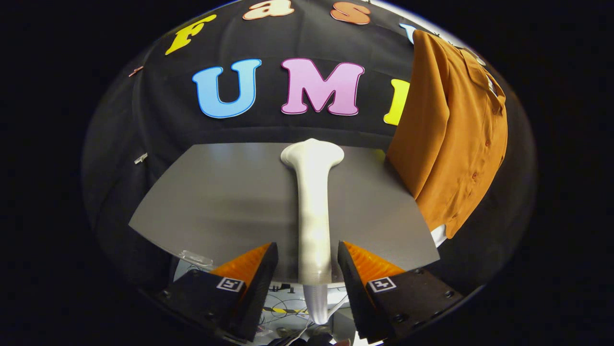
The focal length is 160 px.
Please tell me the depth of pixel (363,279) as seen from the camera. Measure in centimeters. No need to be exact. 8 centimeters
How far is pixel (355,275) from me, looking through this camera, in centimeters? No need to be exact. 8 centimeters
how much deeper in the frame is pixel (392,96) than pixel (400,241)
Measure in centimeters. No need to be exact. 43 centimeters
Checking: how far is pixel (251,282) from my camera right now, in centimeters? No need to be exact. 7 centimeters
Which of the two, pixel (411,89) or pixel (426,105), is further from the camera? pixel (411,89)
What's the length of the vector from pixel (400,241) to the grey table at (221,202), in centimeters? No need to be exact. 27 centimeters
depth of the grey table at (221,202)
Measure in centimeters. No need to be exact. 21 centimeters
